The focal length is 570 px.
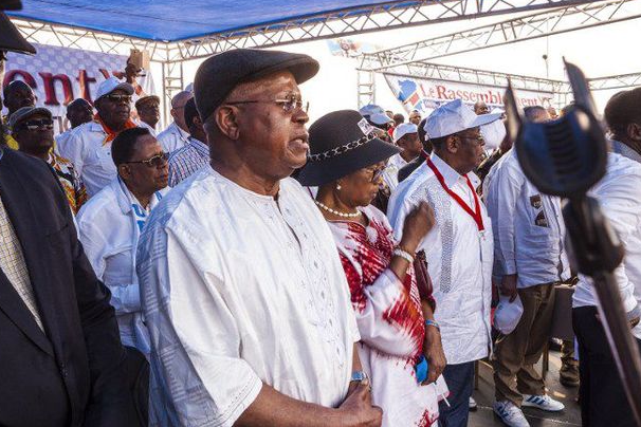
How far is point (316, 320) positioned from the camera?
162 cm

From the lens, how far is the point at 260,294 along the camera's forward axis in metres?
1.51

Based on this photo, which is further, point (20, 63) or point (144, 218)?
point (20, 63)

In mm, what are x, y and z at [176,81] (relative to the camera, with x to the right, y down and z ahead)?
(-3153, -2875, 12394)

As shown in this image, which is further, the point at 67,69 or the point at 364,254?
the point at 67,69

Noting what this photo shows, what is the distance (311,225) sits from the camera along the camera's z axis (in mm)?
1870

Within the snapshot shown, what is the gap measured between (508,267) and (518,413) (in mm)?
1137

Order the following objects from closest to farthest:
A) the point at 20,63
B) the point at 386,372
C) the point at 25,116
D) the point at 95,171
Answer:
the point at 386,372
the point at 25,116
the point at 95,171
the point at 20,63

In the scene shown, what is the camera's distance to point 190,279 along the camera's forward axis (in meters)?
1.46

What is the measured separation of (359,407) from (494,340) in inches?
147

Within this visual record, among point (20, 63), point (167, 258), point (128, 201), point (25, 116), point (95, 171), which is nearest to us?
point (167, 258)

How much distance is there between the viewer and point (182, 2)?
839cm

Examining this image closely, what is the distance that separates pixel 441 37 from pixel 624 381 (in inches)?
743

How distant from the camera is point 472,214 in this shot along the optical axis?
344 cm

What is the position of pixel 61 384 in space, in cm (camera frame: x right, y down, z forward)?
(-65, 43, 142)

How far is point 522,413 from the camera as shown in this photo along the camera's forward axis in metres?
4.57

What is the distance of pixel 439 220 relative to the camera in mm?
3330

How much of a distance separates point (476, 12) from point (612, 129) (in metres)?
6.93

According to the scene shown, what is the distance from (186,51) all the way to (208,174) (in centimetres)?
1097

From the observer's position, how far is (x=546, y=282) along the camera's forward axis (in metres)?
4.54

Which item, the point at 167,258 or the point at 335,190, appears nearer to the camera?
the point at 167,258

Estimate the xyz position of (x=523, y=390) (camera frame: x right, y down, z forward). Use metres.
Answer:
(1.69, 1.48, 4.88)

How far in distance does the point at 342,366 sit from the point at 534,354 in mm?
3663
